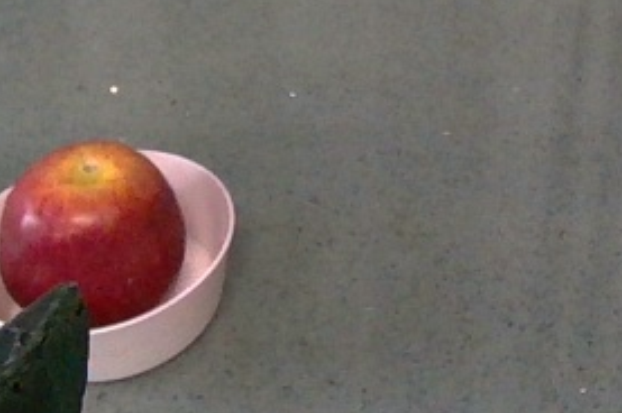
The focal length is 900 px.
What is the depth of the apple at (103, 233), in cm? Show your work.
Actual size ≈ 7.6 cm
Opposite edges: (6, 207), (181, 254)
Size in pixels = sqrt((181 - 6)^2 + (254 - 207)^2) = 181 px
Distance from the camera = focal length * actual size / size in pixels = 900 * 7.6 / 181 = 37.8 cm
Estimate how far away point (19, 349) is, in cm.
8.5
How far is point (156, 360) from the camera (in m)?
0.380
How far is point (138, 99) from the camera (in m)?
0.570
